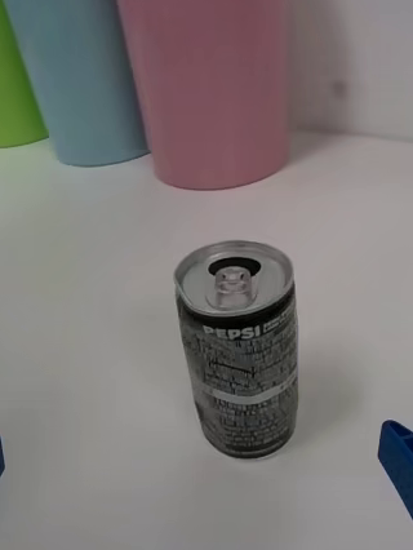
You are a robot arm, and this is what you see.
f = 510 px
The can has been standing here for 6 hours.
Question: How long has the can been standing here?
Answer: The can has been standing here for 6 hours.

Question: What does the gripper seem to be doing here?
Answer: It seems to be moving in to pick up the opened drink can.

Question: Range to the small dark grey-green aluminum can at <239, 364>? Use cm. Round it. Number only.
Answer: 22

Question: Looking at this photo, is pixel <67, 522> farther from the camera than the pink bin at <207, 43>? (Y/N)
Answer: N

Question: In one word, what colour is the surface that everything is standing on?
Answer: White

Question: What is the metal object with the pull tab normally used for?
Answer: Holding a drink

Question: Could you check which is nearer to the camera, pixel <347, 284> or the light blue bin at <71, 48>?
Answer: pixel <347, 284>

